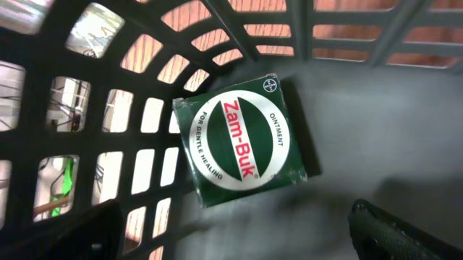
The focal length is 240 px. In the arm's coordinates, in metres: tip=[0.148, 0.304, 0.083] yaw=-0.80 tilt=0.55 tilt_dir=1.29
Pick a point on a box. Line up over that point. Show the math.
Box: at (240, 144)
Going straight down, the gripper lands at: (249, 193)
Gap right in the image: about -0.006 m
Gap up in the image: about 0.027 m
Image right, in the arm's axes = (cos(yaw), sin(yaw)) = (cos(-0.80), sin(-0.80)) = (0.697, -0.717)
Image up, in the arm's axes = (-sin(yaw), cos(yaw)) = (0.717, 0.697)
Move = gap right * image right + gap up * image up = -0.006 * (0.697, -0.717) + 0.027 * (0.717, 0.697) = (0.015, 0.023) m
Goal = tip + move = (0.148, 0.304) + (0.015, 0.023) = (0.163, 0.327) m
Distance to move = sqrt(0.015^2 + 0.023^2) = 0.027 m
Lined up before moving (within 0.02 m)? 0.027 >= 0.02, so no
